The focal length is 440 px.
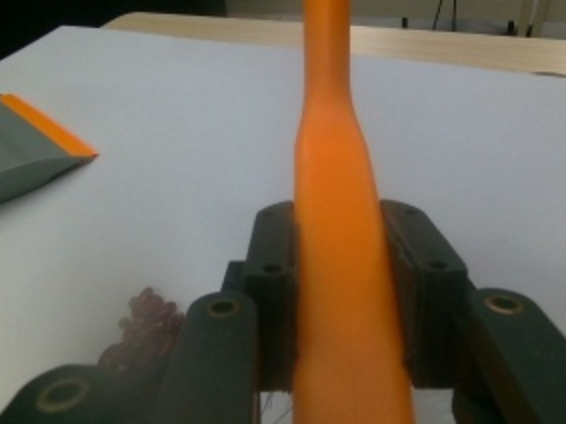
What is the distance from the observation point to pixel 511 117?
27.0cm

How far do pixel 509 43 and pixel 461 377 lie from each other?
0.393m

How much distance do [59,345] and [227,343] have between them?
179 mm

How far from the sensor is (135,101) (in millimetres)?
374

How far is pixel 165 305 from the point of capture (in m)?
0.212

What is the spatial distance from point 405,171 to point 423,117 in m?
0.056

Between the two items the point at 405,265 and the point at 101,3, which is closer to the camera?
the point at 405,265

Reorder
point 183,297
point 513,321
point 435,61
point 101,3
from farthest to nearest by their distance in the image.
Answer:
point 101,3, point 435,61, point 183,297, point 513,321

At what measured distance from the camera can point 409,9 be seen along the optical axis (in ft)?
4.458

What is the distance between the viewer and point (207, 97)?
1.167 ft

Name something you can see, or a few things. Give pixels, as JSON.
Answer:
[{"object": "brush handle", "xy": [335, 173]}]

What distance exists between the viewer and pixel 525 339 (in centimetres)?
6.0

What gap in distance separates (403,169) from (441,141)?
3.5cm

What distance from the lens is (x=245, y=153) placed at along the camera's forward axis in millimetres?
291

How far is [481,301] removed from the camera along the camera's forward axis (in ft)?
0.229

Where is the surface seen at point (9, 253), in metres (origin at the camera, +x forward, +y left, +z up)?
(0.261, 0.163, -0.024)

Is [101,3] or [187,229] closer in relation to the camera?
[187,229]

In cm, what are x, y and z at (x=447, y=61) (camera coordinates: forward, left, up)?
(37.0, -14.2, 13.1)
